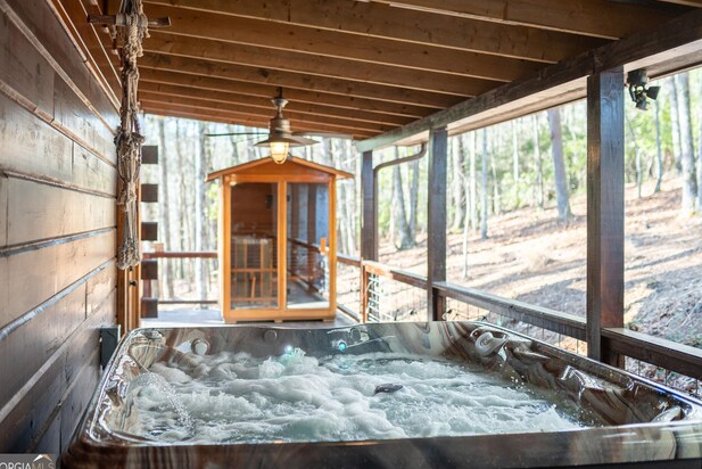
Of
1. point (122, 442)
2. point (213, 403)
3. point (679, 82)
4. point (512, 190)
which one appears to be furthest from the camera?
point (512, 190)

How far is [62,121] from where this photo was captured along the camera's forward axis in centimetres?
233

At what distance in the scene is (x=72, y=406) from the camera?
9.17 feet

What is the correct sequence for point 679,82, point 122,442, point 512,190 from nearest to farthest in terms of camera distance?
point 122,442 < point 679,82 < point 512,190

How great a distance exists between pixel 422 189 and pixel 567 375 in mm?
25270

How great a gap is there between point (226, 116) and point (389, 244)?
16689 millimetres

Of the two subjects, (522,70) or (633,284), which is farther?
(633,284)

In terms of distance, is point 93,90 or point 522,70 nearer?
point 93,90

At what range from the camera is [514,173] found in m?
23.3

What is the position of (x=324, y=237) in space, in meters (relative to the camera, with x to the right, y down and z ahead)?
(-0.32, 0.03, 7.99)

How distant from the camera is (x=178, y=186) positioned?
25.0 meters

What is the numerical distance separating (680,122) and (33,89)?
11847 mm

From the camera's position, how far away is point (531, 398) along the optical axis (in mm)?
2901

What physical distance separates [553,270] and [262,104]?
8190mm

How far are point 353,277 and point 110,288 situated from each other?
10.7 meters

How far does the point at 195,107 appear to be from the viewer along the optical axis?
6.83m

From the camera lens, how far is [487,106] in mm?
4643

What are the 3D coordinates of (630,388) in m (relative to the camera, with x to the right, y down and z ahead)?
(0.99, 0.55, 2.35)

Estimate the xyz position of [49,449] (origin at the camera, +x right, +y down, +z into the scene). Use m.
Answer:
(-1.03, 0.74, 2.26)

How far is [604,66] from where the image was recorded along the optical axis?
330 centimetres

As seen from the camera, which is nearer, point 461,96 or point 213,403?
point 213,403

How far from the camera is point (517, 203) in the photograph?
22.4 metres

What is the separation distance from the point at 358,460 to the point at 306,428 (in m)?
0.90
